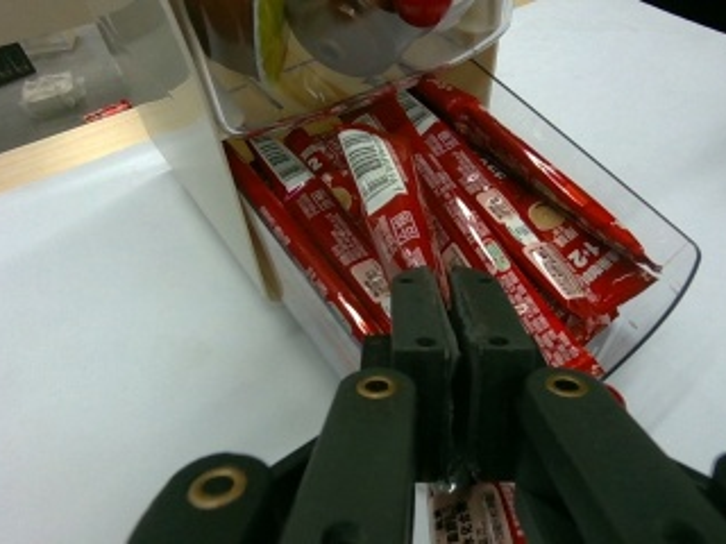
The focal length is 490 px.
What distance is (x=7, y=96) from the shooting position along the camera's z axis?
1.628m

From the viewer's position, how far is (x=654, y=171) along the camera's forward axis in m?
0.287

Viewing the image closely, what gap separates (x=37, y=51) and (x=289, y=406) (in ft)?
6.846

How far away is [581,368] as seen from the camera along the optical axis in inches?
5.95

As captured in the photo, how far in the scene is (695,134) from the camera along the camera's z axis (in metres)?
0.308

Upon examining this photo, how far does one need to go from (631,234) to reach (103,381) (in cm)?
22.4

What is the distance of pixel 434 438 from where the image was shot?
3.08 inches

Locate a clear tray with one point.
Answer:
(665, 300)

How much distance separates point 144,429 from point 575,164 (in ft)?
0.664

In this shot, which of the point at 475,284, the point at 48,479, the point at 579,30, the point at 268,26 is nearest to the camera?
the point at 475,284

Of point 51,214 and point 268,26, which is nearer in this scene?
point 268,26

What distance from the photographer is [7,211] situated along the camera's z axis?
0.302 metres

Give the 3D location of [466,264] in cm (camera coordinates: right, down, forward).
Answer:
(3.8, -0.3, 17.5)

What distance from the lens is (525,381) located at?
0.236 feet

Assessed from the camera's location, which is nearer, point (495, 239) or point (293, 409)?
point (495, 239)

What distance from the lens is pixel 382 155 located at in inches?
6.36

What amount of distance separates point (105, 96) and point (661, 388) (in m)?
1.747

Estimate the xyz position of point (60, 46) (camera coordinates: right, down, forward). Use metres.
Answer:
(-1.061, -0.796, 1.798)
